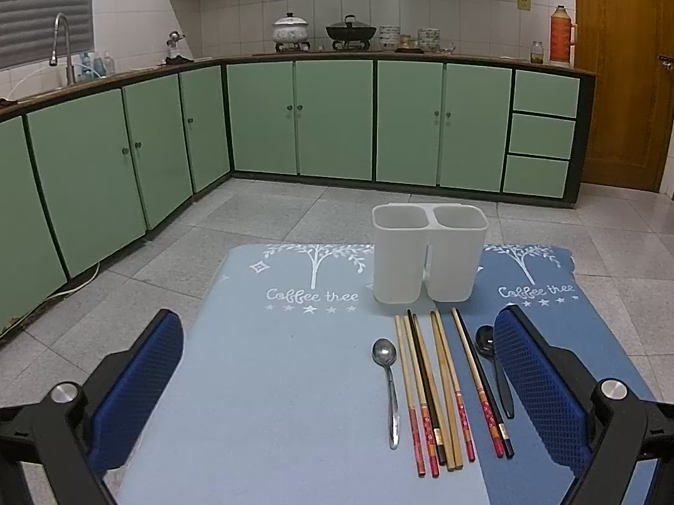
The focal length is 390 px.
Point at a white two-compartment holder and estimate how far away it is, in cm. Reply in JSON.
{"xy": [434, 243], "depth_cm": 48.0}
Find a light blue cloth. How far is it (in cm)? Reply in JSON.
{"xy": [263, 473], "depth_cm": 28.5}
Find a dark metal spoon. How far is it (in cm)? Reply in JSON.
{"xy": [483, 340], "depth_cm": 43.2}
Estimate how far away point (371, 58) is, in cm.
195.5
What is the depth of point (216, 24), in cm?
265.7
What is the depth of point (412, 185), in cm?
217.6
